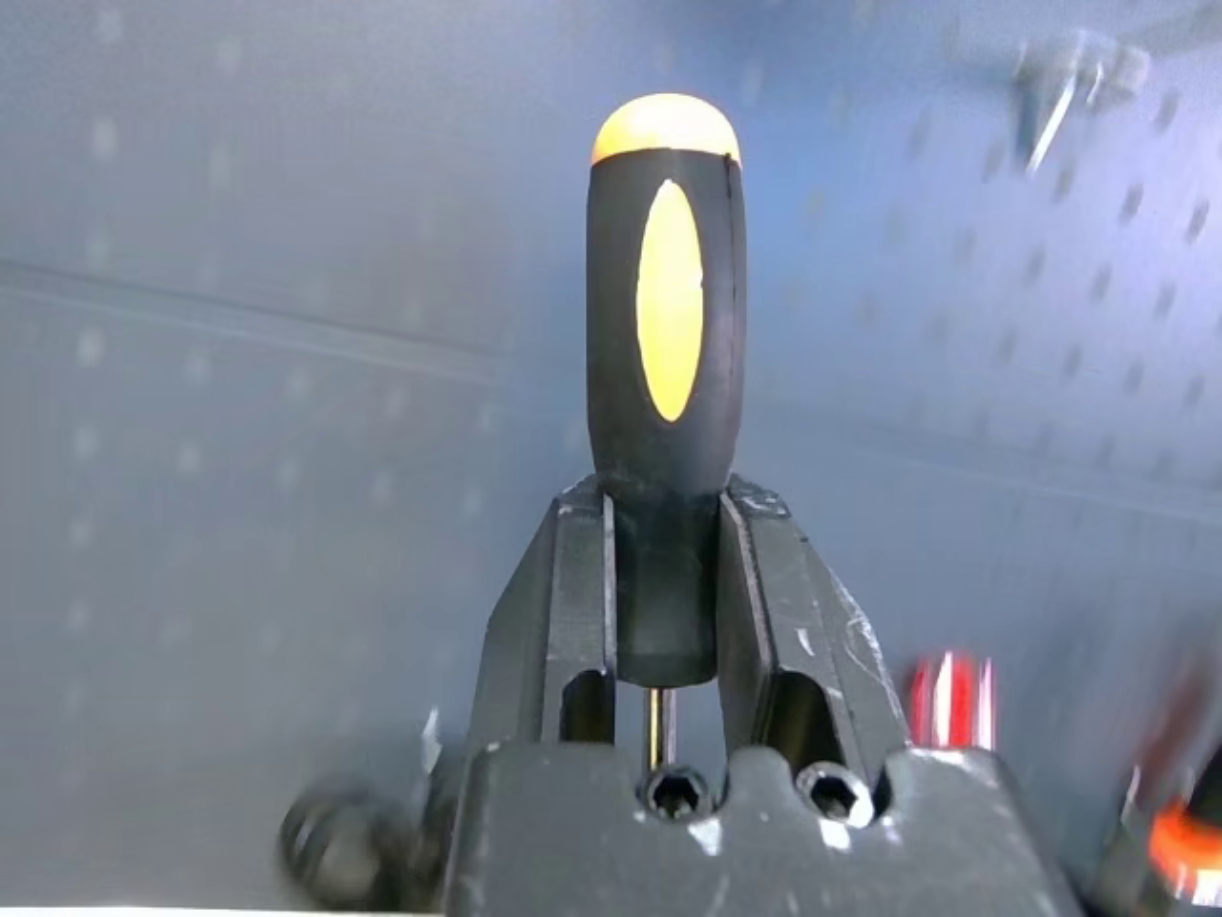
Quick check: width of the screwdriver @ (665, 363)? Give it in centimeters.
about 2 cm
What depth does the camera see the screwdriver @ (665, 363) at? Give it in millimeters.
about 104 mm
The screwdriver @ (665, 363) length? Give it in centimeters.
about 8 cm
